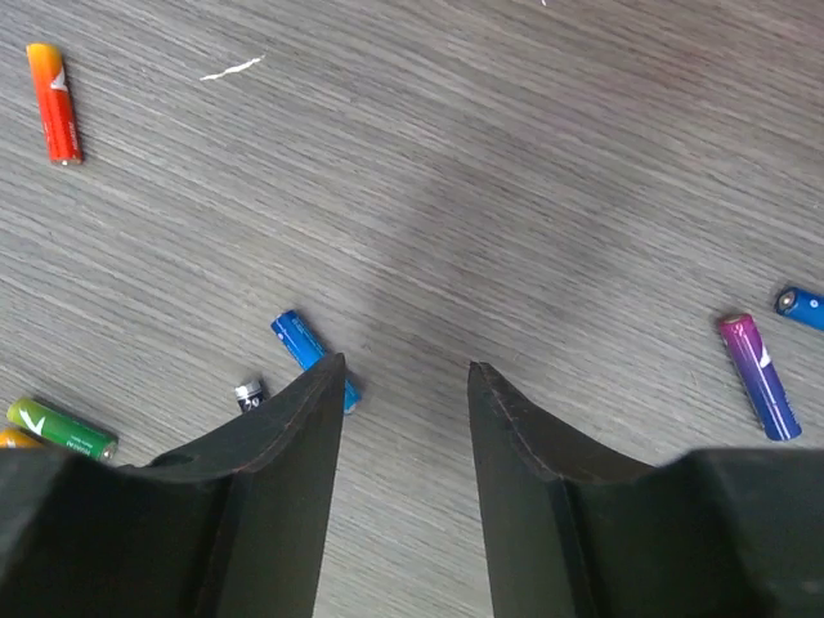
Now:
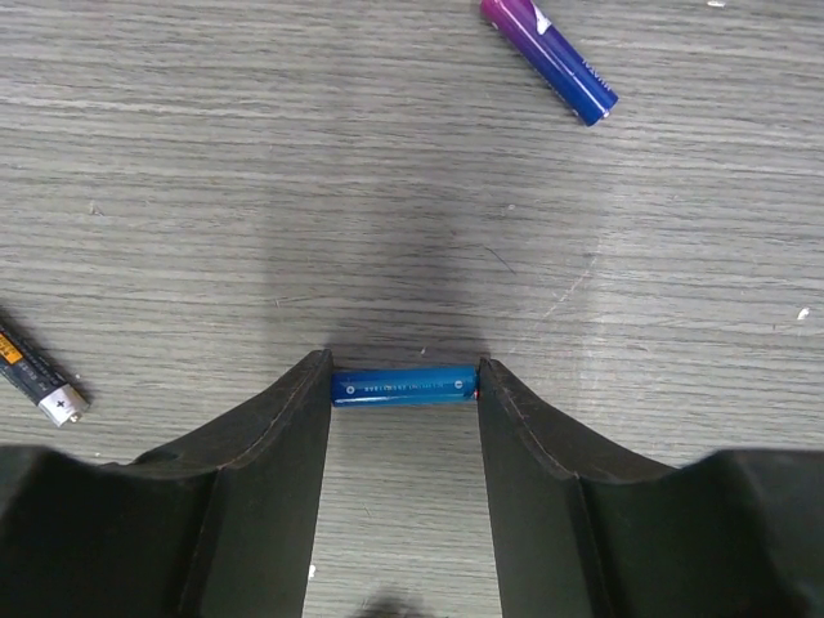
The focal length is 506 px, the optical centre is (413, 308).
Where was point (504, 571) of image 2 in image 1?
on the gripper
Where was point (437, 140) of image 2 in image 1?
[644, 399]
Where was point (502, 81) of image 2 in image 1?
[712, 377]
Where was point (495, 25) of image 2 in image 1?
[725, 340]
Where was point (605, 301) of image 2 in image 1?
hidden
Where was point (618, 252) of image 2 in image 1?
hidden
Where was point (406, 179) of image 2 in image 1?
[609, 417]
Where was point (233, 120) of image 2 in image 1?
[498, 325]
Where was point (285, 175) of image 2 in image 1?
[519, 378]
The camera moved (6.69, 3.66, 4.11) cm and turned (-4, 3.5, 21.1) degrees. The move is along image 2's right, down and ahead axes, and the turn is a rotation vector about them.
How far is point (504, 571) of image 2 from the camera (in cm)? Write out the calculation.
Match in image 1: it moves with the camera, so can't triangulate
Estimated depth ≈ 10.7 cm
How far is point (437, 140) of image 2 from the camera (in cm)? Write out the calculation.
Match in image 1: (644, 399)
Lens distortion: small
Corrected for the turn = (644, 399) rotated by (4, -3.5, -21.1) degrees = (618, 281)
Disparity in x = 618 − 437 = 181 px
Pixels from centre = 618 − 413 = 205 px
Depth = (focal length × move right − pixels from centre × move ahead) ÷ disparity = (506 × 6.69 − 205 × 4.11) ÷ 181 = (3385.14 − 842.55) ÷ 181 = 2542.59 ÷ 181 = 14.0 cm
